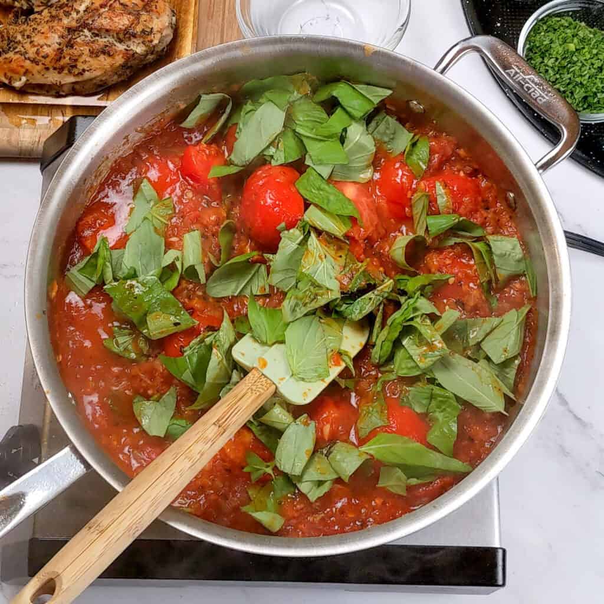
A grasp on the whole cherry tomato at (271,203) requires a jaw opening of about 3.3 cm.
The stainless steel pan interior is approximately 27.4 cm in width.
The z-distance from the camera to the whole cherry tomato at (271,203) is 51.1 cm.
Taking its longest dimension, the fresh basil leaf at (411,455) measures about 5.4 cm.
